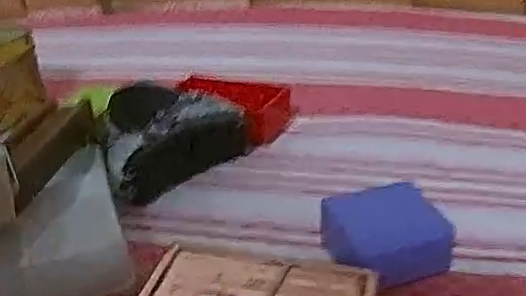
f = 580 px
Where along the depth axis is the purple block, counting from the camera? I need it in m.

0.200

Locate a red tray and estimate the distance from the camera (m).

[240, 101], 0.299 m

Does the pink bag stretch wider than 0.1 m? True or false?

not visible

